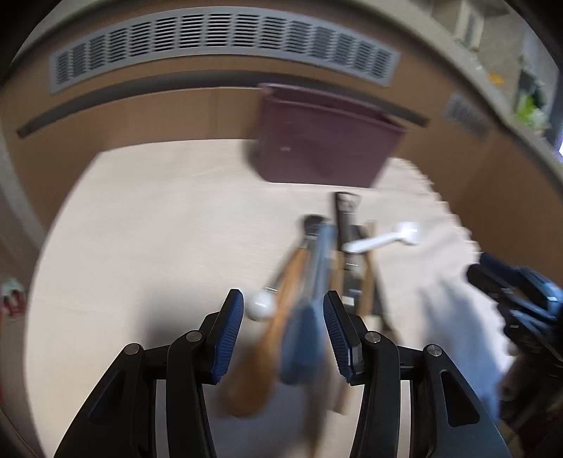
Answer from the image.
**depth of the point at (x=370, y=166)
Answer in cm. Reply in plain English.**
The distance between the lens and the point at (x=370, y=166) is 26.5 cm.

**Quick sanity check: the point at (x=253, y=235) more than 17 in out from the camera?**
no

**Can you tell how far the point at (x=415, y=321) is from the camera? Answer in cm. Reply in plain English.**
Measured from the camera, the point at (x=415, y=321) is 17.1 cm away.

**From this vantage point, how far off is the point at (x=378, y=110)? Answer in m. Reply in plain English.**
The z-distance from the camera to the point at (x=378, y=110) is 0.262 m.

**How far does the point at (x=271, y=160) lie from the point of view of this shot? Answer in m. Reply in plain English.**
The point at (x=271, y=160) sits 0.237 m from the camera.

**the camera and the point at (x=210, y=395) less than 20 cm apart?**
yes

